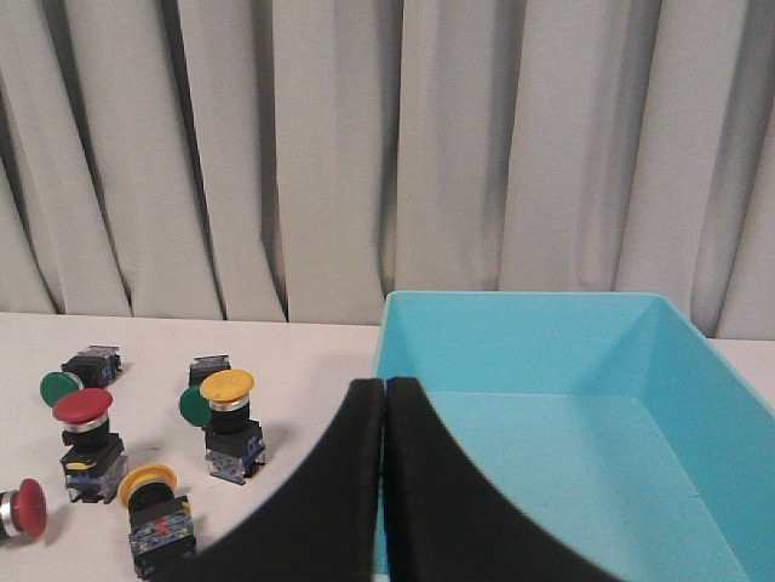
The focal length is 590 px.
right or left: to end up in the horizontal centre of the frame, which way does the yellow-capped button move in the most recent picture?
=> right
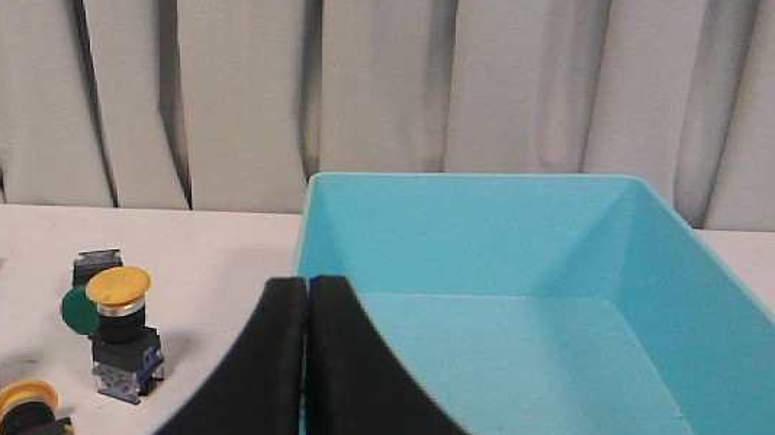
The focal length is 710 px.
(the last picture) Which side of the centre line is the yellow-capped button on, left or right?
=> left
